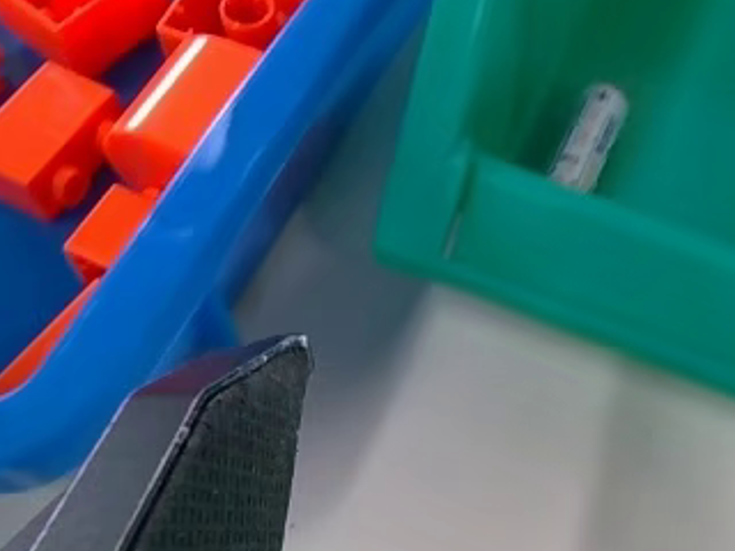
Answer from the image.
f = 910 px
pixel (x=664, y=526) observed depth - 17.9cm.
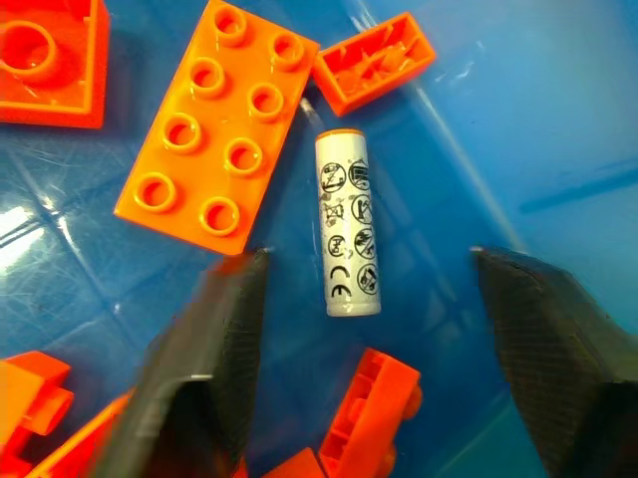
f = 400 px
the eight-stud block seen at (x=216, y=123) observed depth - 9.3cm.
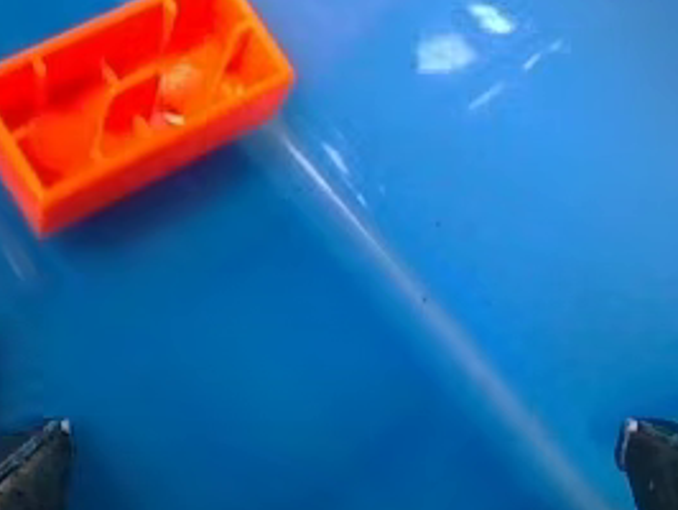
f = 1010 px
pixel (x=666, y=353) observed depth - 11.5cm.
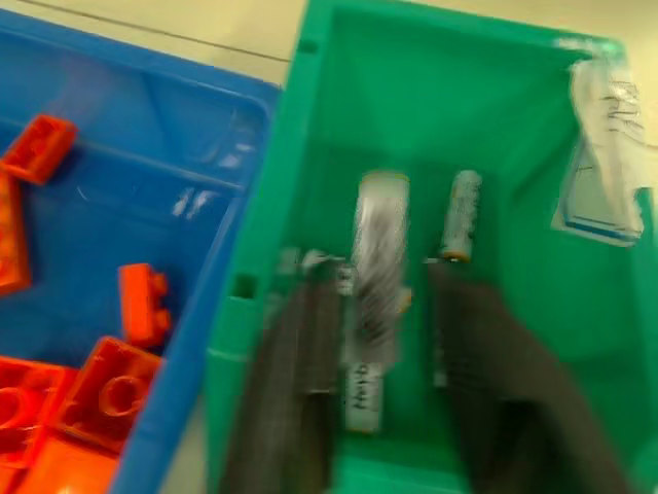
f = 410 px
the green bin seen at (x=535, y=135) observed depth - 19.0cm.
